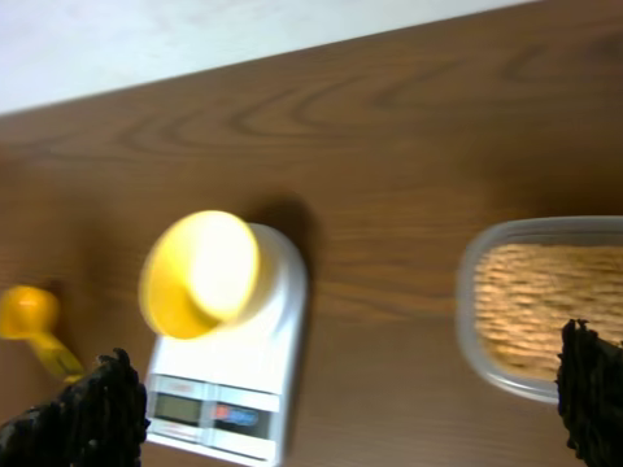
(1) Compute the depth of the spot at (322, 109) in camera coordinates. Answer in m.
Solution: 0.502 m
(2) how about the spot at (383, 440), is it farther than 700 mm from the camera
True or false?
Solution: False
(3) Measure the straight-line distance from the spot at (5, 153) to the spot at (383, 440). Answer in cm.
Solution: 80.8 cm
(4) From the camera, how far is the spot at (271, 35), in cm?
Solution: 54.4 cm
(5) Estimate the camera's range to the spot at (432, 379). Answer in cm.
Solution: 34.2 cm
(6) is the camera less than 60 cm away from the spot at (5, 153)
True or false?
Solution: False
